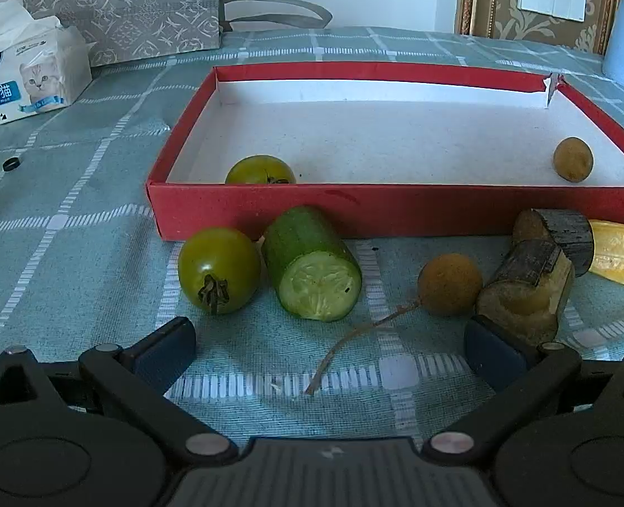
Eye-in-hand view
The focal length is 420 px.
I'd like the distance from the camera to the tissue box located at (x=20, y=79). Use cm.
32
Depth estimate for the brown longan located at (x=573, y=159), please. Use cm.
24
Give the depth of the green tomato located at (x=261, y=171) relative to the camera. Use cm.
19
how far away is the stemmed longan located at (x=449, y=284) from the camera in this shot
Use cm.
16
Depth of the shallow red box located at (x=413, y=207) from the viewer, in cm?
19
